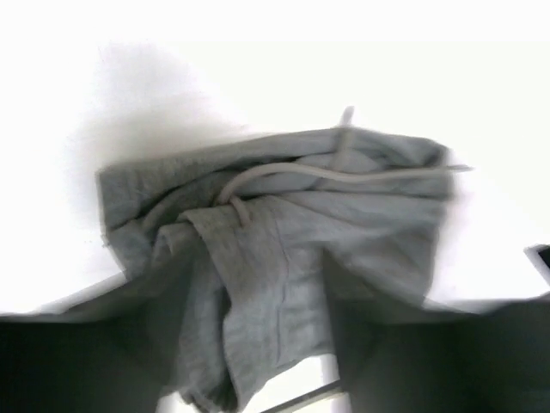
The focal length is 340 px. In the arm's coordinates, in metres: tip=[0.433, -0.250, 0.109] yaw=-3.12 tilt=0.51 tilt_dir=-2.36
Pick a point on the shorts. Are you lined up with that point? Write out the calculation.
Shorts: pixel (292, 241)
Spot straight below the gripper: (216, 175)
Offset right in the image: about 0.045 m
Offset up in the image: about -0.051 m
Image right, in the arm's axes = (cos(yaw), sin(yaw)) = (cos(-3.12), sin(-3.12)) = (-1.000, -0.022)
Image up, in the arm's axes = (-sin(yaw), cos(yaw)) = (0.022, -1.000)
Move = offset right * image right + offset up * image up = 0.045 * (-1.000, -0.022) + (-0.051) * (0.022, -1.000) = (-0.046, 0.050) m
New position = tip + move = (0.433, -0.250) + (-0.046, 0.050) = (0.387, -0.200) m
Distance to move = sqrt((-0.046)^2 + 0.050^2) = 0.068 m
Lined up (within 0.02 m)? 0.068 >= 0.02, so no
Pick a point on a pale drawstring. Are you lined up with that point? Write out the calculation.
Pale drawstring: pixel (344, 175)
Spot straight below the gripper: (216, 175)
Offset right in the image: about 0.088 m
Offset up in the image: about -0.011 m
Image right, in the arm's axes = (cos(yaw), sin(yaw)) = (cos(-3.12), sin(-3.12)) = (-1.000, -0.022)
Image up, in the arm's axes = (-sin(yaw), cos(yaw)) = (0.022, -1.000)
Move = offset right * image right + offset up * image up = 0.088 * (-1.000, -0.022) + (-0.011) * (0.022, -1.000) = (-0.088, 0.009) m
New position = tip + move = (0.433, -0.250) + (-0.088, 0.009) = (0.345, -0.241) m
Distance to move = sqrt((-0.088)^2 + 0.009^2) = 0.088 m
Lined up (within 0.02 m)? 0.088 >= 0.02, so no
